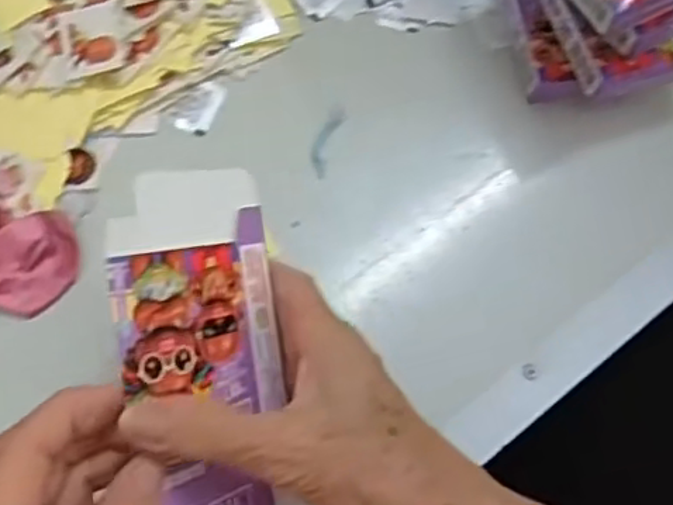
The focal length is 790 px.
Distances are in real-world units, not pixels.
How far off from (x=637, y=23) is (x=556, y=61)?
2.04 inches

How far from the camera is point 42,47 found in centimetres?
40.3

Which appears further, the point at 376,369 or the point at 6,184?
the point at 6,184

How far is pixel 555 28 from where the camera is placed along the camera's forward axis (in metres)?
0.409

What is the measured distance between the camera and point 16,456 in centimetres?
24.1

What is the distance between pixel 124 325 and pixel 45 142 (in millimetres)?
169

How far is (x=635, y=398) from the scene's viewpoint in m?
0.486

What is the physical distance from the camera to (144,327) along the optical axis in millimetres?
284

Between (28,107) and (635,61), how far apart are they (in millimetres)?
307

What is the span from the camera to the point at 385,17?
445 millimetres

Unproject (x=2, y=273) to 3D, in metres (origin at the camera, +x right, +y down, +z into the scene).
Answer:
(-0.161, 0.010, 0.376)

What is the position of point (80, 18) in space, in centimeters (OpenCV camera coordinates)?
(-13.4, -12.3, 40.4)

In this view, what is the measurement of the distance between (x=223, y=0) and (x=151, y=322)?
0.211m

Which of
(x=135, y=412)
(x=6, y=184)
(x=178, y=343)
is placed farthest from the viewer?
(x=6, y=184)

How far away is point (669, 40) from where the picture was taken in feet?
1.280

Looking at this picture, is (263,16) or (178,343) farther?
(263,16)

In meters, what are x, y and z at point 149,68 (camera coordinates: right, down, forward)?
(-0.099, -0.097, 0.409)

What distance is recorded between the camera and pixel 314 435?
270 millimetres

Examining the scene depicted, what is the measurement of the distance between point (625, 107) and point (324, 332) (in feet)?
0.765

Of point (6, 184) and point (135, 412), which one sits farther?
point (6, 184)

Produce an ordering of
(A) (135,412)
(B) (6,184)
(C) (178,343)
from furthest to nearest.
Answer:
1. (B) (6,184)
2. (C) (178,343)
3. (A) (135,412)

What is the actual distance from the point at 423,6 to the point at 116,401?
0.937 ft

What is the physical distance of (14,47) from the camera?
0.405 m
